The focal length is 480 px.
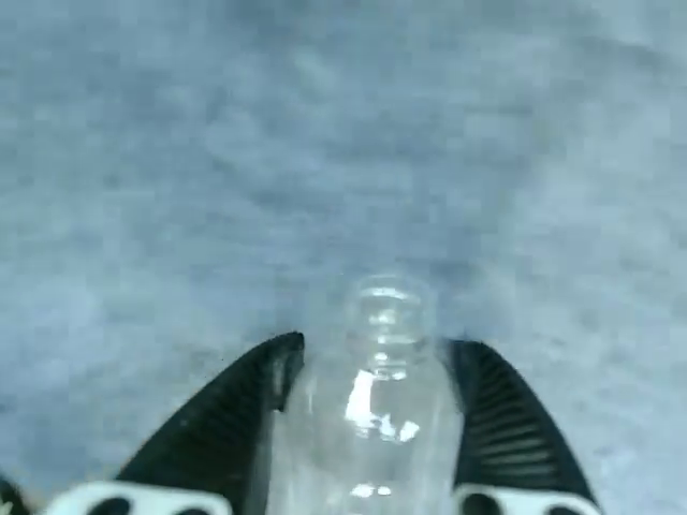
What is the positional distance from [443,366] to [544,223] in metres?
0.041

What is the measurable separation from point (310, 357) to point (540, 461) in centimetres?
5.7

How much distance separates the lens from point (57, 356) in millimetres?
126

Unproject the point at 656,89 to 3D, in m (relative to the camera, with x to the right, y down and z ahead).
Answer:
(0.056, -0.032, 0.091)

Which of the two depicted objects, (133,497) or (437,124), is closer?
(133,497)

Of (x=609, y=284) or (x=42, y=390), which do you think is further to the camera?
(x=42, y=390)

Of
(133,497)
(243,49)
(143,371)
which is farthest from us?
(143,371)

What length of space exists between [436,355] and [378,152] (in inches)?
1.98

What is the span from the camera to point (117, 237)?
0.364ft

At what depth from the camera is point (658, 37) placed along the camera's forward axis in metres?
0.087

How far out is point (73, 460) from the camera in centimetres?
14.0

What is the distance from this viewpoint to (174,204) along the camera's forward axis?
0.351 ft

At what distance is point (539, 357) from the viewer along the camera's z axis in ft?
0.390

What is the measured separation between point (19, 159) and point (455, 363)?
10.7cm

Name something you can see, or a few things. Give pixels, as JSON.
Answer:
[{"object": "clear topless bottle", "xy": [382, 376]}]

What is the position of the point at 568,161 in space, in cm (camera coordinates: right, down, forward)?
(4.3, -1.9, 9.7)

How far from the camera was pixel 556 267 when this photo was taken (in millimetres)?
108

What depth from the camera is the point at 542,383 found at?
0.402 feet
